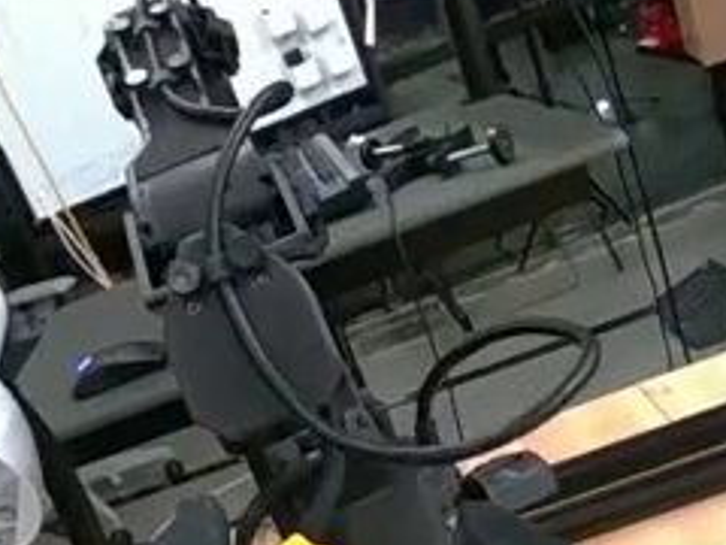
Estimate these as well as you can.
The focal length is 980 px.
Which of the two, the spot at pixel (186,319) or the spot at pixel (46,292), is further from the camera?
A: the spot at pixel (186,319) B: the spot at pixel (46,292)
B
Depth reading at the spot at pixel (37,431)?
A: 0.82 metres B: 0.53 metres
B
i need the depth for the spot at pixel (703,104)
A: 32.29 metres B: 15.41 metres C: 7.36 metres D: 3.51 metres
D
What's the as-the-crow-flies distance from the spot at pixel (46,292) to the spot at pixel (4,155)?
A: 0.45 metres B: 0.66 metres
A
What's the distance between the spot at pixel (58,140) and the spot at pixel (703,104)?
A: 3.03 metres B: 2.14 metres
B
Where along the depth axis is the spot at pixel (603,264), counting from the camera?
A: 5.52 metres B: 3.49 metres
B
